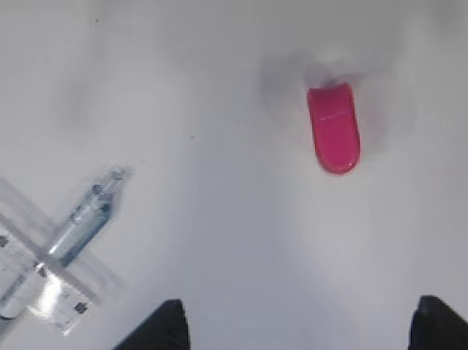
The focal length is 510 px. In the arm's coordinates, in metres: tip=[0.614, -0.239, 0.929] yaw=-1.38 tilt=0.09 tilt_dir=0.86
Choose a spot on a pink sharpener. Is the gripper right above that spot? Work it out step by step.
Pink sharpener: at (330, 103)
Going straight down, the gripper lands at: (306, 163)
Error right in the picture ≈ 0.009 m
Error up in the picture ≈ 0.033 m
Picture right, in the arm's axes = (cos(yaw), sin(yaw)) = (cos(-1.38), sin(-1.38)) = (0.190, -0.982)
Picture up, in the arm's axes = (-sin(yaw), cos(yaw)) = (0.982, 0.190)
Move = error right * picture right + error up * picture up = 0.009 * (0.190, -0.982) + 0.033 * (0.982, 0.190) = (0.034, -0.003) m
Target = tip + move = (0.614, -0.239) + (0.034, -0.003) = (0.648, -0.242) m
Distance to move = sqrt(0.034^2 + (-0.003)^2) = 0.034 m
Lined up (within 0.02 m)? 0.034 >= 0.02, so no
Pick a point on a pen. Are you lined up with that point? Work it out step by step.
Pen: at (94, 210)
Going straight down, the gripper lands at: (306, 163)
Error right in the picture ≈ -0.102 m
Error up in the picture ≈ -0.022 m
Picture right, in the arm's axes = (cos(yaw), sin(yaw)) = (cos(-1.38), sin(-1.38)) = (0.190, -0.982)
Picture up, in the arm's axes = (-sin(yaw), cos(yaw)) = (0.982, 0.190)
Move = error right * picture right + error up * picture up = -0.102 * (0.190, -0.982) + (-0.022) * (0.982, 0.190) = (-0.041, 0.096) m
Target = tip + move = (0.614, -0.239) + (-0.041, 0.096) = (0.573, -0.143) m
Distance to move = sqrt((-0.041)^2 + 0.096^2) = 0.104 m
Lined up (within 0.02 m)? 0.104 >= 0.02, so no
